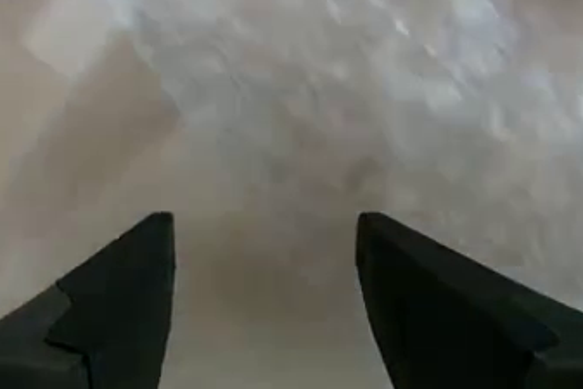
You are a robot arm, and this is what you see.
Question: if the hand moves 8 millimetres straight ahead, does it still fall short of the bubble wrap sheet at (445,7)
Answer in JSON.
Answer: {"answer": true}

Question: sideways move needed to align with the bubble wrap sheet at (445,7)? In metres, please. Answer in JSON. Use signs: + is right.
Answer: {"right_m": 0.036}

